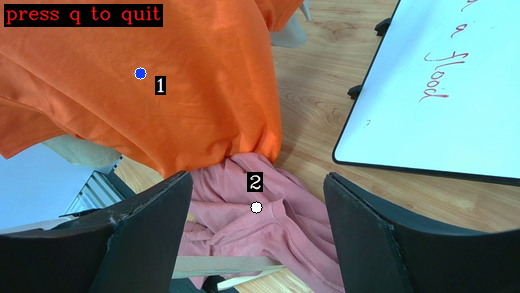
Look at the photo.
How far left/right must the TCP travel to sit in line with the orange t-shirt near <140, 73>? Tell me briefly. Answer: Best guess: 6 inches to the left.
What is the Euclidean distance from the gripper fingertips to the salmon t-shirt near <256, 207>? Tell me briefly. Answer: Close to 11 inches.
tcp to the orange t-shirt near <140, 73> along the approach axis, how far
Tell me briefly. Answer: About 8 inches along the axis.
